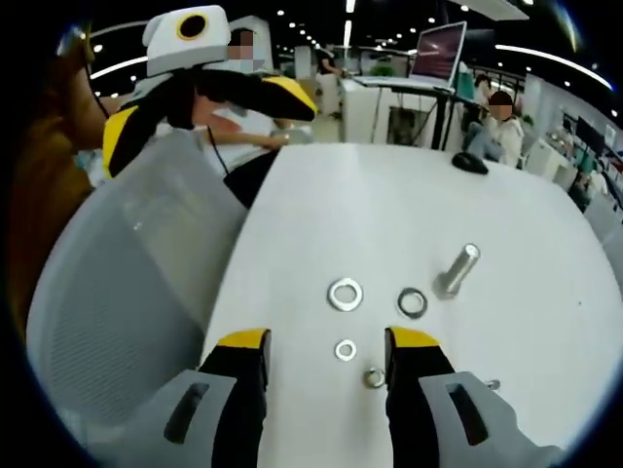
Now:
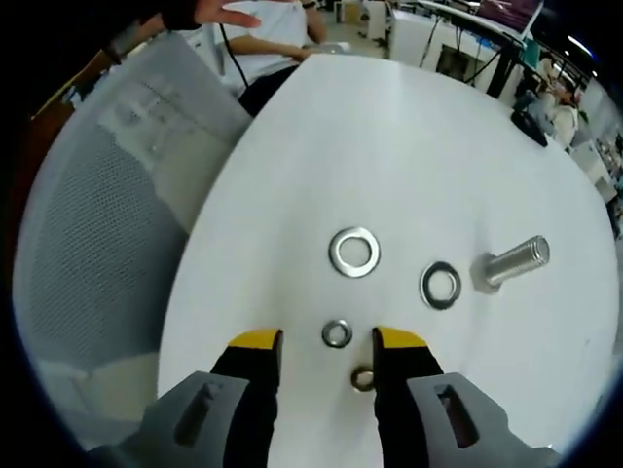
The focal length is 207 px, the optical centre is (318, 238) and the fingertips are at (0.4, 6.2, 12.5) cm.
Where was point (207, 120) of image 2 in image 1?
[206, 209]
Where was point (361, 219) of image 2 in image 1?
[345, 272]
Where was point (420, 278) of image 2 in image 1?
[394, 301]
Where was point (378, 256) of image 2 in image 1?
[362, 294]
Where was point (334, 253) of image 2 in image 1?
[331, 298]
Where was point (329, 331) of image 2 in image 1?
[338, 349]
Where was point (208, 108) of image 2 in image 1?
[206, 198]
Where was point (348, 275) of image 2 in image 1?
[344, 310]
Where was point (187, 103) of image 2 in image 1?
[187, 193]
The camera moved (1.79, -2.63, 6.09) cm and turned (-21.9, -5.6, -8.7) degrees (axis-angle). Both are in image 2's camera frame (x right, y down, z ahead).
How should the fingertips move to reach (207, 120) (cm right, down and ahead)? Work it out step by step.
In image 1: (206, 209)
Lens distortion: too large to triangulate
Depth by eye ≈ 18.5 cm
Right of the camera ≈ -12.7 cm
Down from the camera ≈ -13.6 cm
Offset = (right, down, depth) − fingertips = (-12.7, -13.6, 18.5) − (0.4, 6.2, 12.5) = (-13.1, -19.8, 6.0) cm
Between the fingers? no
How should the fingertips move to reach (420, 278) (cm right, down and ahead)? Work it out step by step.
In image 1: (394, 301)
Lens distortion: too large to triangulate
Depth by eye ≈ 13.1 cm
Right of the camera ≈ 7.2 cm
Down from the camera ≈ 2.8 cm
Offset = (right, down, depth) − fingertips = (7.2, 2.8, 13.1) − (0.4, 6.2, 12.5) = (6.8, -3.4, 0.6) cm
Between the fingers? no
